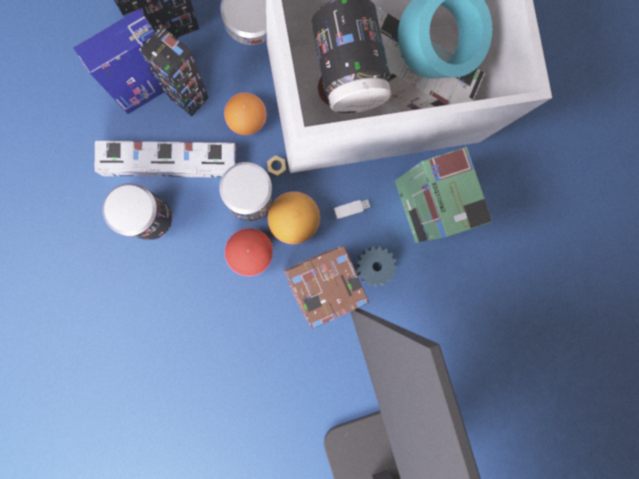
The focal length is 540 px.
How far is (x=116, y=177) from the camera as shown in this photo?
79.4cm

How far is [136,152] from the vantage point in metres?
0.760

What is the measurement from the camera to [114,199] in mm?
673

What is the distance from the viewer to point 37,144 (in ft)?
2.581

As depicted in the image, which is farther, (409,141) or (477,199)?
(409,141)

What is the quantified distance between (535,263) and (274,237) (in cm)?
40.7

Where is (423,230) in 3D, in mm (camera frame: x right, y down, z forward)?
(147, -13, 765)

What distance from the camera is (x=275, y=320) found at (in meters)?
0.802

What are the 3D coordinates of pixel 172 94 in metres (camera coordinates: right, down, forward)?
(-0.205, -0.202, 0.754)

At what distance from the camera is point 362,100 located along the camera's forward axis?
62.8 centimetres

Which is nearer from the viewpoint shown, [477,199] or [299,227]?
[477,199]

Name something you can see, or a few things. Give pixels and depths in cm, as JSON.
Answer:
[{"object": "nut", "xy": [276, 160], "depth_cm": 80.3}, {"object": "plug", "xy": [351, 208], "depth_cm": 81.2}, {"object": "box", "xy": [164, 159], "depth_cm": 76.3}]

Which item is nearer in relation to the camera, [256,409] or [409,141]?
[409,141]

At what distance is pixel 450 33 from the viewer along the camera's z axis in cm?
84.7

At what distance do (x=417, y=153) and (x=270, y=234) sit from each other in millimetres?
258

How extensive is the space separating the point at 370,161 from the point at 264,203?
8.43 inches

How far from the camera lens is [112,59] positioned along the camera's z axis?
0.635 meters

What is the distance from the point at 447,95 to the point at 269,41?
10.21 inches
